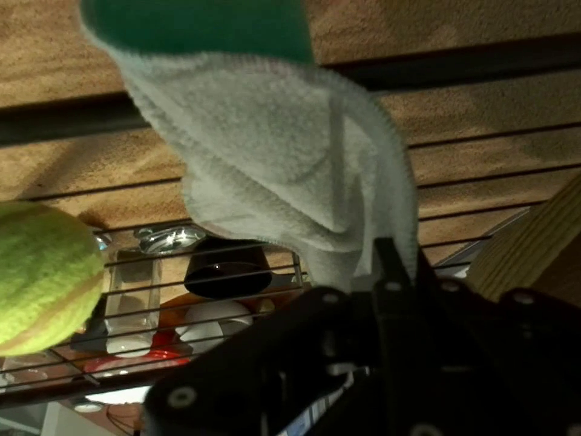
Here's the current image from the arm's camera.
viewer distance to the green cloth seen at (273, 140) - 15.6 centimetres.
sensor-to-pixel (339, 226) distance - 17.4 centimetres.
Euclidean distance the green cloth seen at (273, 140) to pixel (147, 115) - 4.5 centimetres.
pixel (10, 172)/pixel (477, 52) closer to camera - Pixel (477, 52).
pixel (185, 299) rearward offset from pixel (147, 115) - 40.2 centimetres.
